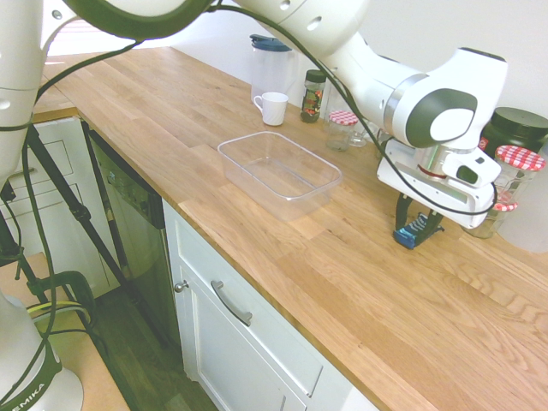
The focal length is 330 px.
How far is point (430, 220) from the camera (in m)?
0.600
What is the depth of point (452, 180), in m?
0.526
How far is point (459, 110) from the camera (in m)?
0.426
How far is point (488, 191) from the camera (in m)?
0.508
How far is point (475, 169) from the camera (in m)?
0.494
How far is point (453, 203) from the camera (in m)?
0.549
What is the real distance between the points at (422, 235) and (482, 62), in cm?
30.7
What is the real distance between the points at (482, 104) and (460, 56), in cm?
7.2
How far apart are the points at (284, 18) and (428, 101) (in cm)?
22.1
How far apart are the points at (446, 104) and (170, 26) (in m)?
0.347
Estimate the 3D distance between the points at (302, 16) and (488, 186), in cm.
40.3
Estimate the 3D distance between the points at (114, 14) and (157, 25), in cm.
2.4
